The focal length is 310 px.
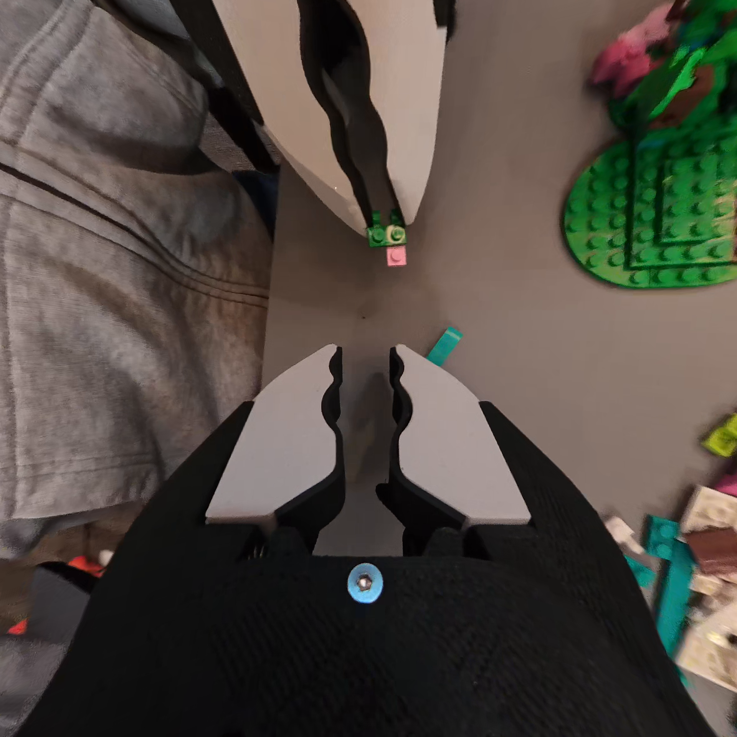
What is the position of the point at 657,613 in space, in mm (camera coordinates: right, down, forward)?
(121, 103, 130)

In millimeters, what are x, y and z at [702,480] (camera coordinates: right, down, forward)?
(137, 46, 127)

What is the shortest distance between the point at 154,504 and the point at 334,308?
0.12 meters

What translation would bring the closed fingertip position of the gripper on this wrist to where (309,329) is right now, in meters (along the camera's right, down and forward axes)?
(-0.033, -0.014, 0.029)

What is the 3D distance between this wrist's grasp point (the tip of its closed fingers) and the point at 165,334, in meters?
0.12

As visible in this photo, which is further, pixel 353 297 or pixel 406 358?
pixel 353 297

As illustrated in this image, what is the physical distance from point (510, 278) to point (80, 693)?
17.2cm

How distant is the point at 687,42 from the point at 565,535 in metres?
0.17

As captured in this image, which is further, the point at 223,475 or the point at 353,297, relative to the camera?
the point at 353,297

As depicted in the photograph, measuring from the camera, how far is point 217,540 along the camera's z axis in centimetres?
6.0

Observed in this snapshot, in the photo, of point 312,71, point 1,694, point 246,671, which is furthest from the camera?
point 1,694

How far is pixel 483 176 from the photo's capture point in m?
0.15

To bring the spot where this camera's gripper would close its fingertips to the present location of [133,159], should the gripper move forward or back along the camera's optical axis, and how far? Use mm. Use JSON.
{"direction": "forward", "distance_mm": 22}

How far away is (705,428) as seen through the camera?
0.13 m

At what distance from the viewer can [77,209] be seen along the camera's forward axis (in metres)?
0.13

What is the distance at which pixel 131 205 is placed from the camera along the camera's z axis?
149 millimetres

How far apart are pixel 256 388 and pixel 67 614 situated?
243 mm

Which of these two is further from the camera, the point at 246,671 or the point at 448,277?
the point at 448,277

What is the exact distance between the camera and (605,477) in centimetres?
13.6

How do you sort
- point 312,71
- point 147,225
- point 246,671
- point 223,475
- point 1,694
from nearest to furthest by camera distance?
point 246,671 → point 223,475 → point 312,71 → point 147,225 → point 1,694

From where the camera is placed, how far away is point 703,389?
4.99 inches

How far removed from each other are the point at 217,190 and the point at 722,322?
28.7cm

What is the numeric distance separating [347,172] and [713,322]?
15.9 centimetres

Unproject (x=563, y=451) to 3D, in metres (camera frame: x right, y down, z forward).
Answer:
(0.089, 0.038, 0.140)

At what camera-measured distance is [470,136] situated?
0.494ft

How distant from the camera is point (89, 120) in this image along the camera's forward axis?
0.462 feet

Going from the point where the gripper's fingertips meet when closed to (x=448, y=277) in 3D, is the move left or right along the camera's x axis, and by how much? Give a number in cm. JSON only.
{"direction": "right", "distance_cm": 4.0}
